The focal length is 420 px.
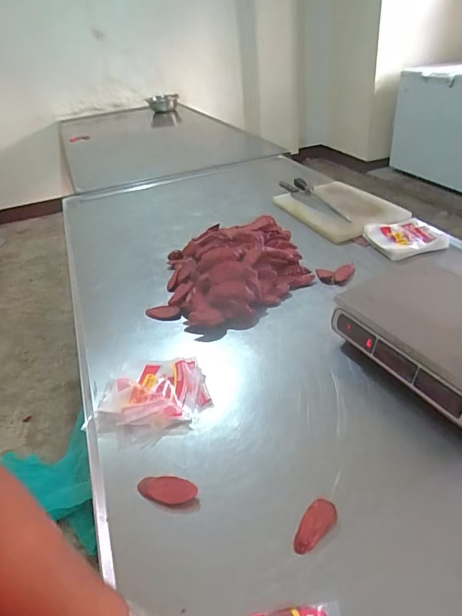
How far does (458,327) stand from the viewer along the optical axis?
765 mm

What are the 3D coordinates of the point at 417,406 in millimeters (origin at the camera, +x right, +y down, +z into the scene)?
(323, 172, 728)

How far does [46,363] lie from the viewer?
2180 mm

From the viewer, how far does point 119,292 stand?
46.77 inches

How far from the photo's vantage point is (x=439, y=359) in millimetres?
720

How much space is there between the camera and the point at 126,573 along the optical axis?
1.852ft

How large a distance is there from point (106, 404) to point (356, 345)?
1.680ft

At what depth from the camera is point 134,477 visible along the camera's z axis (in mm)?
692

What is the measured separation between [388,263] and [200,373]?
2.234ft

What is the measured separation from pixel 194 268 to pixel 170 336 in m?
0.234

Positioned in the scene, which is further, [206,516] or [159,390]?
[159,390]

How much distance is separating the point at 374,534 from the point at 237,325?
1.710ft

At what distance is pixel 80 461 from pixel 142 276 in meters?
0.858

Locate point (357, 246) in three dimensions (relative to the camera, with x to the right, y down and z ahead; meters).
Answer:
(0.387, -0.187, 1.279)

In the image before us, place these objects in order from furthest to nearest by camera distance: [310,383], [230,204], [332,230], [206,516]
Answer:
[230,204] → [332,230] → [310,383] → [206,516]

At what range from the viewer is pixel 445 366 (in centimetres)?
70.9

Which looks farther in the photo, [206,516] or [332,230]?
[332,230]

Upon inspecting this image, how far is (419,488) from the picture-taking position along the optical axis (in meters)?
0.638

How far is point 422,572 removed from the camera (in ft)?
1.784

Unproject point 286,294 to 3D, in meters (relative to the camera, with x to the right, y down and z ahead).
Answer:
(0.143, -0.036, 1.087)

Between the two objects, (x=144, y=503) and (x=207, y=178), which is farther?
(x=207, y=178)

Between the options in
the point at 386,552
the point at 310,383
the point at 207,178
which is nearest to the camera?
the point at 386,552

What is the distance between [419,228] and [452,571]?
37.50 inches
